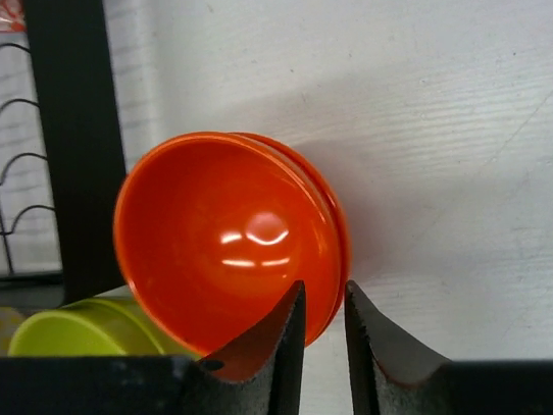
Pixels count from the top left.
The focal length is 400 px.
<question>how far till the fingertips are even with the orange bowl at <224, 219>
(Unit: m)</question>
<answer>Around 0.059 m.</answer>
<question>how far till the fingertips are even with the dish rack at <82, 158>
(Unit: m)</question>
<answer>Around 0.086 m.</answer>
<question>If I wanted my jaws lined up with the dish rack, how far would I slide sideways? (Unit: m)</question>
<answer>0.132 m left.</answer>
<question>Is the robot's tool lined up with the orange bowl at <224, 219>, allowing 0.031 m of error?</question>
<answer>No.</answer>
